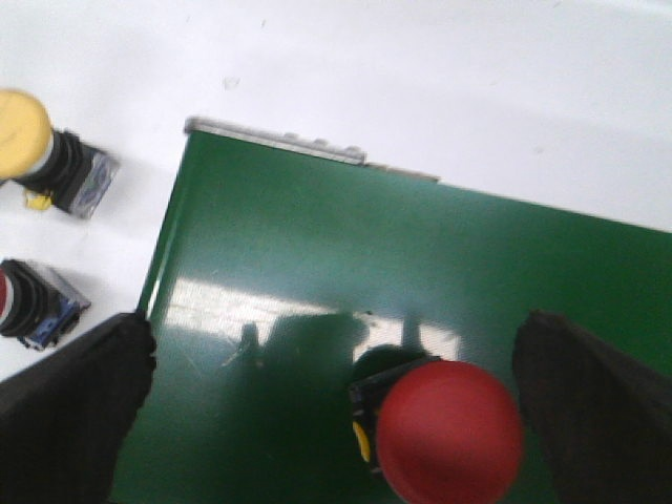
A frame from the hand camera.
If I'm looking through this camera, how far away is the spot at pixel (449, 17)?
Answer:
Roughly 0.309 metres from the viewpoint.
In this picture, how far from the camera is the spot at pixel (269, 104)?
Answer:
It's 0.298 metres away.
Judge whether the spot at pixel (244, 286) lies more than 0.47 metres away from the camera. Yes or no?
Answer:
no
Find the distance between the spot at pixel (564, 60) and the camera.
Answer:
That's 0.305 metres.
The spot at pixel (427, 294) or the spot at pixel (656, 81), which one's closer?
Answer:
The spot at pixel (427, 294) is nearer.
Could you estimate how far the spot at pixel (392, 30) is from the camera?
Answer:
0.307 metres from the camera.
